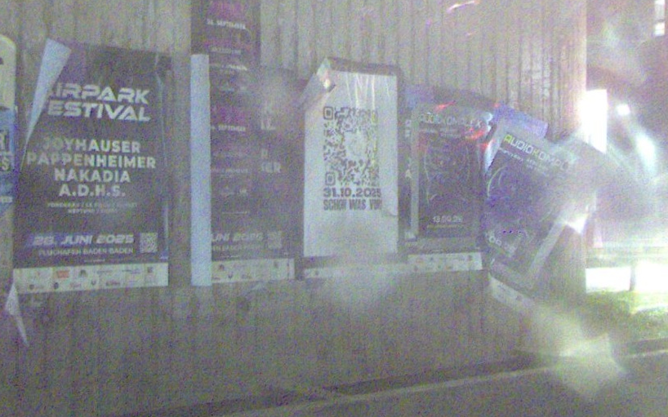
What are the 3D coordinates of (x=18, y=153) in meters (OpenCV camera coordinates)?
(-1.06, -0.18, 2.58)

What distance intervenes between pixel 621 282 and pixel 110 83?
39.1 feet

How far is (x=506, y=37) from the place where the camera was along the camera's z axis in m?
4.33

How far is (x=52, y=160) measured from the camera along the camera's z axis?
2661 mm

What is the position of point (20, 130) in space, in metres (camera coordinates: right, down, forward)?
(-1.03, -0.25, 2.53)

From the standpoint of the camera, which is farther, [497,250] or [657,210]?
[657,210]

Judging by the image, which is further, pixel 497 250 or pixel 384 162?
pixel 497 250

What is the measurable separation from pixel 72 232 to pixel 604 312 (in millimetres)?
8480

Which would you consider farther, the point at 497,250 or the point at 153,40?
the point at 497,250

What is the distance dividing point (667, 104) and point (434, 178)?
46.4 metres

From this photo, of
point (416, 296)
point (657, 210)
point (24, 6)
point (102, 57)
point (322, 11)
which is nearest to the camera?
point (24, 6)

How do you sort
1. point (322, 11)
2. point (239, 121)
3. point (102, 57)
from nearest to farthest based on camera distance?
1. point (102, 57)
2. point (239, 121)
3. point (322, 11)

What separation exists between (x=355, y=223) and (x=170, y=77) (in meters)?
1.08

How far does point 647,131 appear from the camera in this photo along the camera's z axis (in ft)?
156

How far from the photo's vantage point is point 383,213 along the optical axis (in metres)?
3.71

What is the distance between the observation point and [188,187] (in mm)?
2988

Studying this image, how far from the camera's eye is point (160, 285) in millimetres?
2947

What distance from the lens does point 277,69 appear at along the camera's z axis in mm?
3280

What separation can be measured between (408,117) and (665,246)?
38.1 feet

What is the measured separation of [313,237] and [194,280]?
2.13 ft

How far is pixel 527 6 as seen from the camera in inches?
175

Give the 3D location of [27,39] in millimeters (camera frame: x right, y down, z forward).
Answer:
(-1034, -553, 2589)

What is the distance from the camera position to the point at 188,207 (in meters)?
2.98
